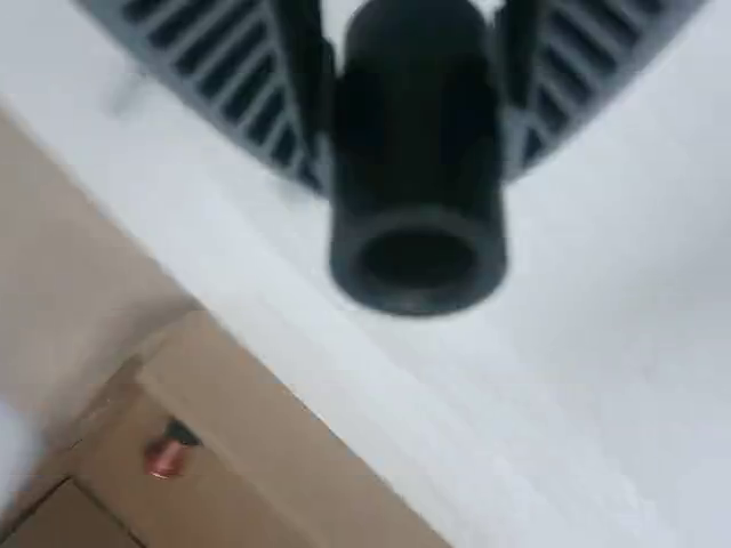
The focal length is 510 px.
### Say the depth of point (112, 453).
29.1 centimeters

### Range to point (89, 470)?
28.4 centimeters

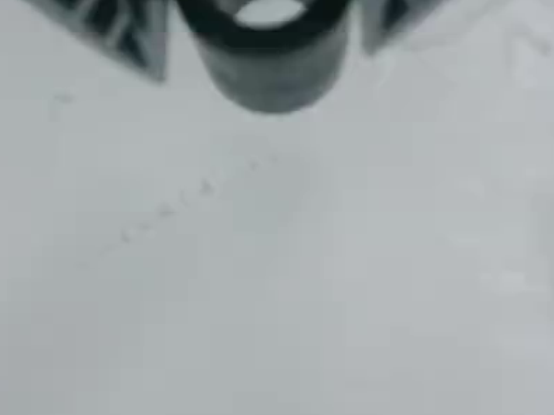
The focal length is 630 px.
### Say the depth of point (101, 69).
20.1 centimeters

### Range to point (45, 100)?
20.2 centimeters

